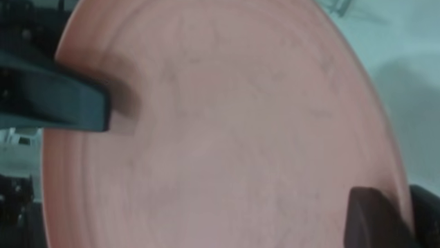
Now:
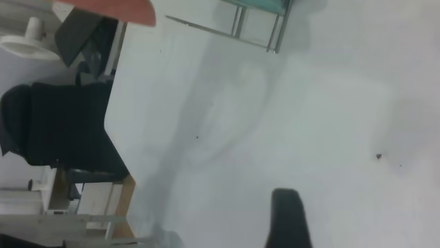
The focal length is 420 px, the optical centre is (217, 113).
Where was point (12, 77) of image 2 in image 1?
out of view
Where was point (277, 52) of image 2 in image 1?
[342, 15]
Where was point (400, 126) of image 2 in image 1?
out of view
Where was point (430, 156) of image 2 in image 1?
out of view
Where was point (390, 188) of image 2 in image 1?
out of view
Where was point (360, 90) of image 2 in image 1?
out of view
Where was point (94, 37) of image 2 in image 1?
out of view
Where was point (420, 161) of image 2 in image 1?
out of view
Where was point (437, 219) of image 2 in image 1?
out of view
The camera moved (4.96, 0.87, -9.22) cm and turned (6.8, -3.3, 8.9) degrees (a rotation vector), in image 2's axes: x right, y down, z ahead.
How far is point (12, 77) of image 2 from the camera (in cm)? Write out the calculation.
In image 1: out of view, so can't triangulate
Depth ≈ 278.0 cm
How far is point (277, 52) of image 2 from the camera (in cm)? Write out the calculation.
In image 1: (342, 15)
Lens distortion: small
Corrected for the turn = (342, 15) rotated by (-6.8, 3.3, -8.9) degrees = (353, 45)
Parallax in x = 353 - 277 = 76 px
Pixels from centre = 353 - 217 = 136 px
Depth = (focal length × move right - pixels from centre × move ahead) / parallax = (420 × 4.96 - 136 × (-9.22)) / 76 = (2083.2 - (-1253.92)) / 76 = 3337.12 / 76 = 43.9 cm
